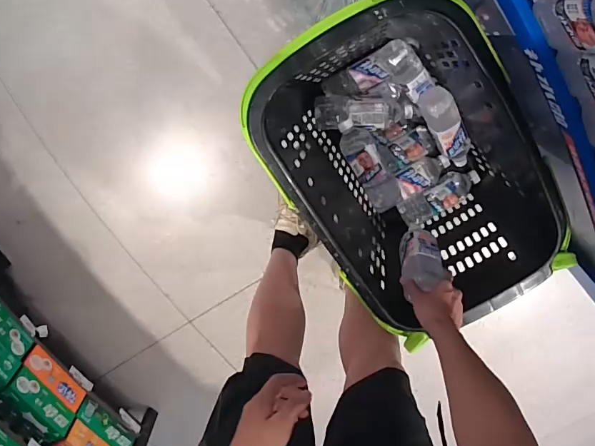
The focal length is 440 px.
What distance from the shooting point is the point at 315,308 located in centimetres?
107.9

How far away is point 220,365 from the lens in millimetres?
1338

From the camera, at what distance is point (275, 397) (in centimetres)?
46.9

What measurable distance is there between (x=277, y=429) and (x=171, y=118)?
817mm

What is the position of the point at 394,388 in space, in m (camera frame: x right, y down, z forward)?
(0.147, 0.253, 0.632)

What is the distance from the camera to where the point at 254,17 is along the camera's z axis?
924mm

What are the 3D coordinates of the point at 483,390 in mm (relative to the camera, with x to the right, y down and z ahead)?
(207, 186, 439)

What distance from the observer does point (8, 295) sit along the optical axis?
1239 mm

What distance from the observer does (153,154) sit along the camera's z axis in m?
1.070

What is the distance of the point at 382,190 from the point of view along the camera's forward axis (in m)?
0.921

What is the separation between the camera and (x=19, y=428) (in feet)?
3.431

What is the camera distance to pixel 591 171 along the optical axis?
18.84 inches

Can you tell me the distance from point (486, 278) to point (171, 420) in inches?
49.85

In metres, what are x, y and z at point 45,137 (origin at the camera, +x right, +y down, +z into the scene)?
(-0.694, -0.251, 1.058)
